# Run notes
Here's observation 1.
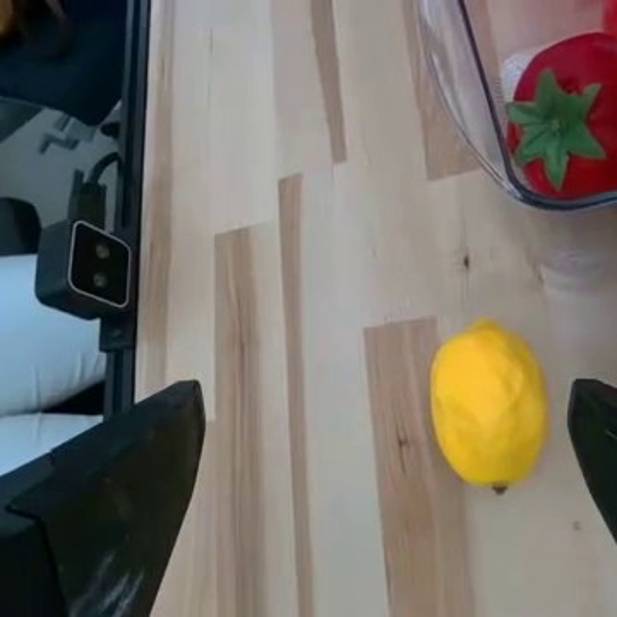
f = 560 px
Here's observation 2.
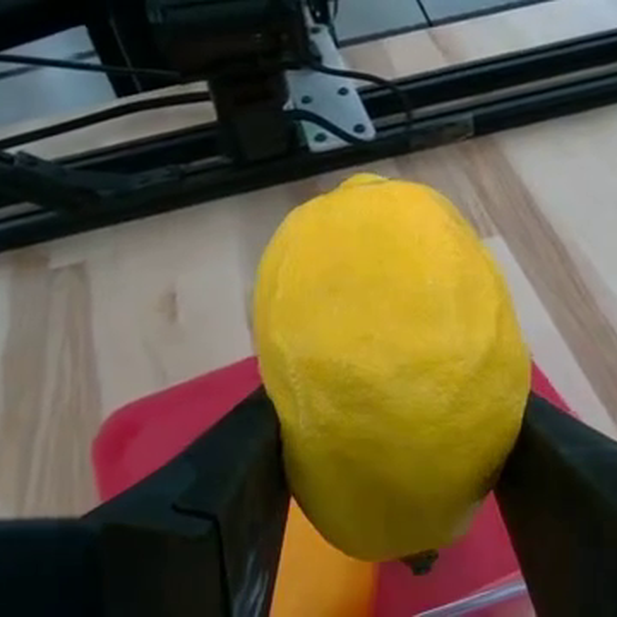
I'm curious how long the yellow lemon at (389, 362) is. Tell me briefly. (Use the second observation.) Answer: About 61 mm.
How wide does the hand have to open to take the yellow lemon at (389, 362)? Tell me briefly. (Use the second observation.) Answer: 40 mm, roughly.
